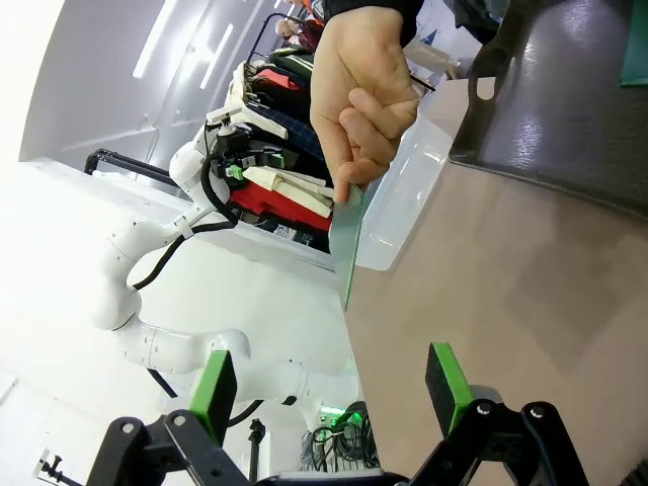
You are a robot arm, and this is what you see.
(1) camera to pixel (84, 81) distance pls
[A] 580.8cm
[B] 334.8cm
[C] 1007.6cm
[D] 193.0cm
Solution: [D]
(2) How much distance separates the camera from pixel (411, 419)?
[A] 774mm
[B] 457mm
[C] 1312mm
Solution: [B]
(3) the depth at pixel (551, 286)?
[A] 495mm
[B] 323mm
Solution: [B]
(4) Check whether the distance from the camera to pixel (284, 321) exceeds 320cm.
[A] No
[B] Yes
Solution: [A]
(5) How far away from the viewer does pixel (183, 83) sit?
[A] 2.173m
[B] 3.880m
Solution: [B]
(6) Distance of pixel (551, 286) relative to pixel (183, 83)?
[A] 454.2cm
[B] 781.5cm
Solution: [A]
